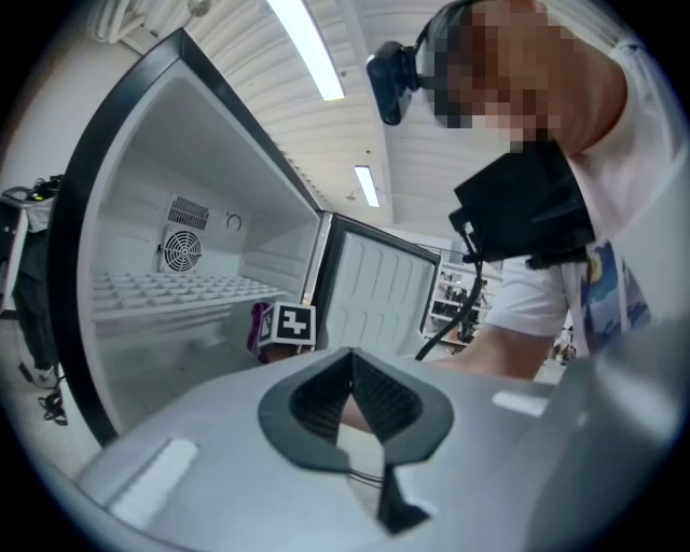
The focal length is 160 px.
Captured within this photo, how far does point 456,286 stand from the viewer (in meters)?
3.234

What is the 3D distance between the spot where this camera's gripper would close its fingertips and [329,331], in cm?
27.8

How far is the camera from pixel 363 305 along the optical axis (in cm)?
41.8

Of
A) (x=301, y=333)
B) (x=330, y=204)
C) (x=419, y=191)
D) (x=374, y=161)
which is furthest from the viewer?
(x=330, y=204)

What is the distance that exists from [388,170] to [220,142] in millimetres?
2490

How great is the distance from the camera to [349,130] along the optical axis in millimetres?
1713

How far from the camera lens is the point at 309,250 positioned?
1.198 ft

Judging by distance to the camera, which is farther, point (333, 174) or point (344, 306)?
point (333, 174)

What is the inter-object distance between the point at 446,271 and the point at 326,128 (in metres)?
3.614

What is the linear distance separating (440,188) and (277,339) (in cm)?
305.6

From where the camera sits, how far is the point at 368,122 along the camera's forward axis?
1.508 meters

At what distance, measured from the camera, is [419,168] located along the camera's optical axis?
2.052 m

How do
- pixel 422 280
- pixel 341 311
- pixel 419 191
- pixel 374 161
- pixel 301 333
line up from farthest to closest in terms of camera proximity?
pixel 419 191 → pixel 374 161 → pixel 422 280 → pixel 341 311 → pixel 301 333

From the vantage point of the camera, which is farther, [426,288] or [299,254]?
[426,288]

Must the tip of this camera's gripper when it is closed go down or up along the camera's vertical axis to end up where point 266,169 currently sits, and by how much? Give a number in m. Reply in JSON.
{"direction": "up", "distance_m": 0.181}

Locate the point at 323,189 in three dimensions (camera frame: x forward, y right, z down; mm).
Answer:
(3538, -570, -1895)

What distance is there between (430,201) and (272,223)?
3.236 m

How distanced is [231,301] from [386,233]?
375 millimetres

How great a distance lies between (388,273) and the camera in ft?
1.437

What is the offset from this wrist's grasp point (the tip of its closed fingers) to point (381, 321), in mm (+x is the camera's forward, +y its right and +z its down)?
(330, 85, 94)

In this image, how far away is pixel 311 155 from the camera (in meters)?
2.396

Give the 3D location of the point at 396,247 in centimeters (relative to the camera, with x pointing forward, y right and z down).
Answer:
(43.5, 13.3, -6.2)

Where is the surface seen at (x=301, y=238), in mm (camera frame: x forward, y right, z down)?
(368, -110, -73)

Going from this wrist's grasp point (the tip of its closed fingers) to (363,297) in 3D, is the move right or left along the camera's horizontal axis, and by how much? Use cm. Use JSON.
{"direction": "right", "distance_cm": 3.3}

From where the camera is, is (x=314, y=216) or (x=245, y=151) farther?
(x=314, y=216)

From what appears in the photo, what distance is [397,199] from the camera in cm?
315.7

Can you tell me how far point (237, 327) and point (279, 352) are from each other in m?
0.272
